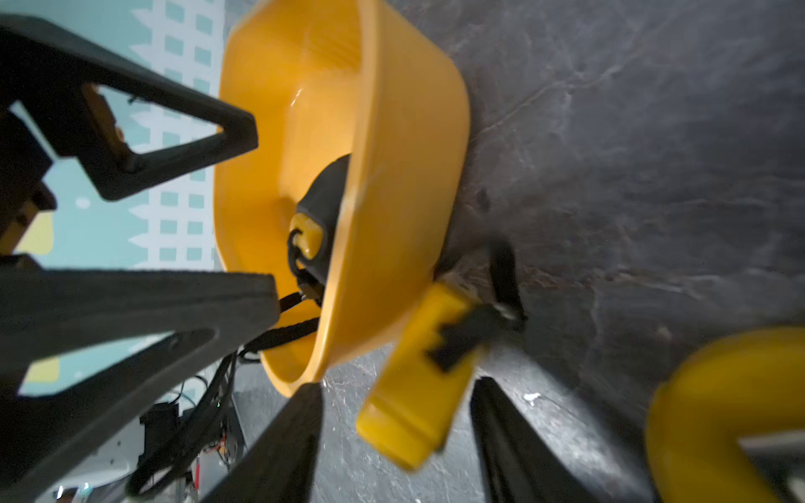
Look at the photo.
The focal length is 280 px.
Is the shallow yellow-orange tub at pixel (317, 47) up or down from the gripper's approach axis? Move up.
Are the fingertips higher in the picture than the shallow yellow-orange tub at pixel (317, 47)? No.
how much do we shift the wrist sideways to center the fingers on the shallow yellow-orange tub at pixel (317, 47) I'd say 0.057 meters left.
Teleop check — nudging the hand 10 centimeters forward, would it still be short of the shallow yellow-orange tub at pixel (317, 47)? Yes.
